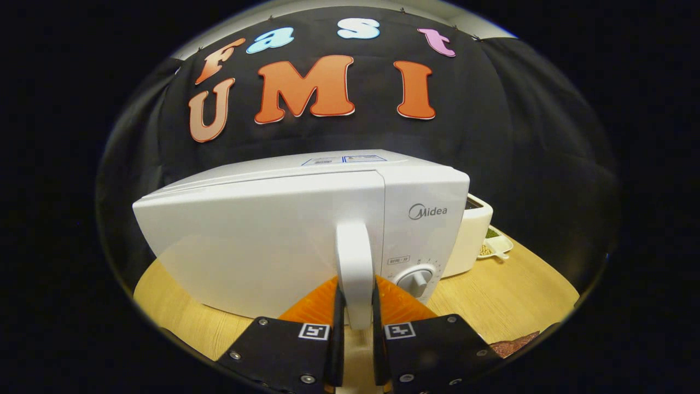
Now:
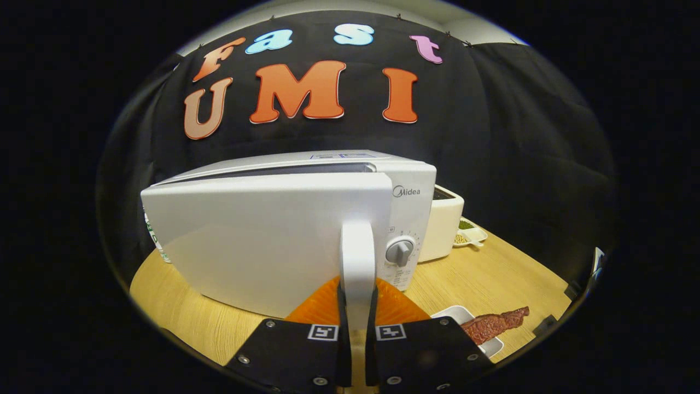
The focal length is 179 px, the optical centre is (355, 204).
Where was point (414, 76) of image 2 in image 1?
[428, 69]
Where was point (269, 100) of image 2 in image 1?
[274, 99]
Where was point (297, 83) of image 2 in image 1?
[303, 80]
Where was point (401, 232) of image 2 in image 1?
[418, 260]
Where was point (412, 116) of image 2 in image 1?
[429, 112]
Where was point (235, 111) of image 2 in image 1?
[240, 111]
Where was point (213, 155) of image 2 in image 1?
[220, 157]
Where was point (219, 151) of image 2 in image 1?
[225, 153]
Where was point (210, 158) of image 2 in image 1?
[217, 161]
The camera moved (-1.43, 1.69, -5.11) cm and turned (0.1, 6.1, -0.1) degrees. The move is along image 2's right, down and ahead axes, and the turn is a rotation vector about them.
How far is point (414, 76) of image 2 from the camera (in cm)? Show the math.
Match in image 1: (428, 69)
Lens distortion: too large to triangulate
Depth by eye ≈ 52.0 cm
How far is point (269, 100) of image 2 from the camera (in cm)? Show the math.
Match in image 1: (274, 99)
Lens distortion: too large to triangulate
Depth by eye ≈ 48.4 cm
